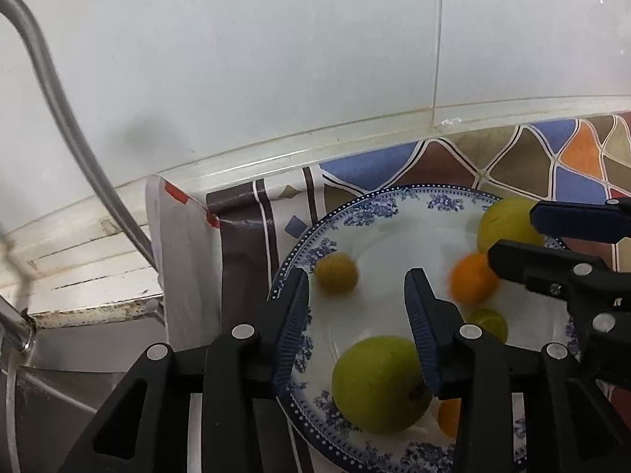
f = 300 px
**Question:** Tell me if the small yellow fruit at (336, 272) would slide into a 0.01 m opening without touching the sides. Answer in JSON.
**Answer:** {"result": false}

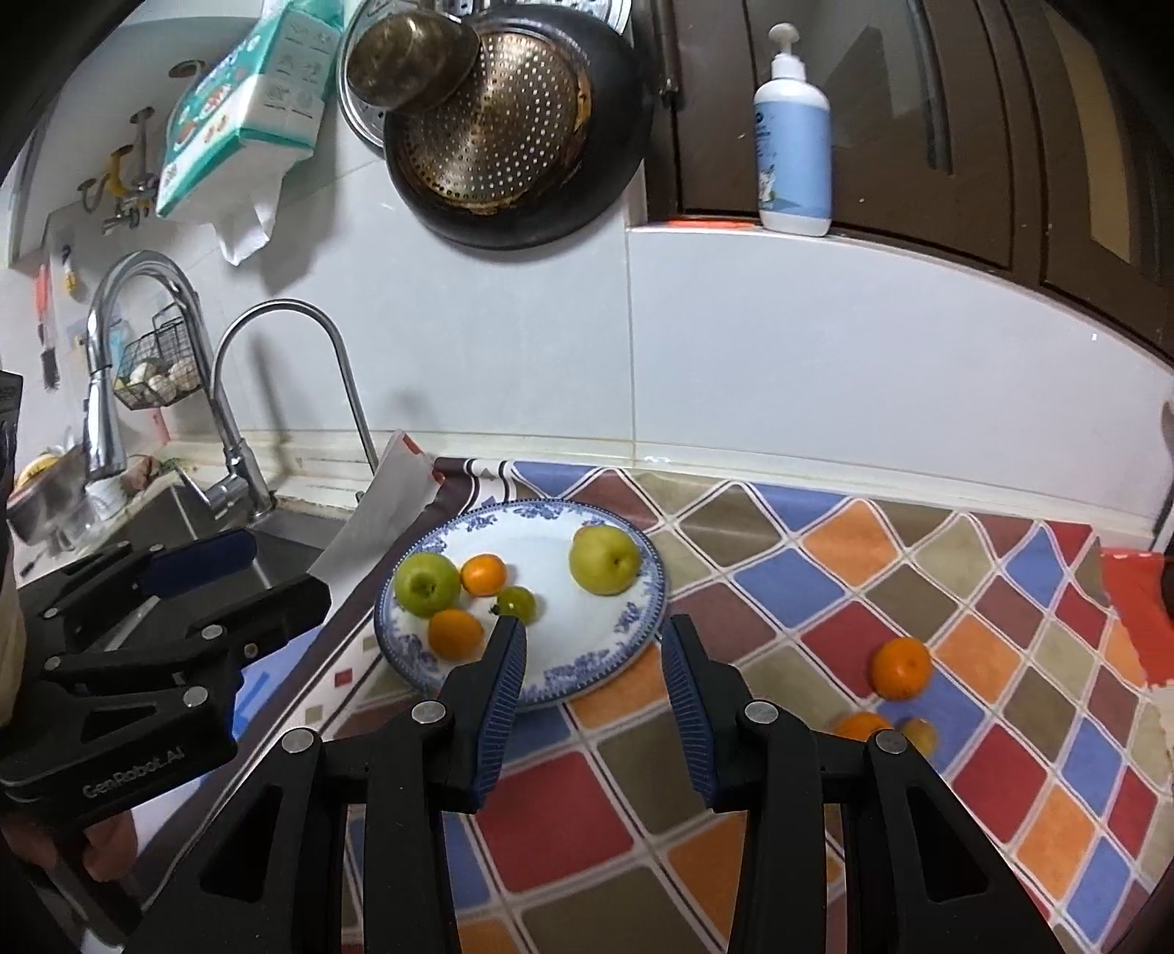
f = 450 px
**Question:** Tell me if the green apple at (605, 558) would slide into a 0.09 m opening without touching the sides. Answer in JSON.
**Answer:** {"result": true}

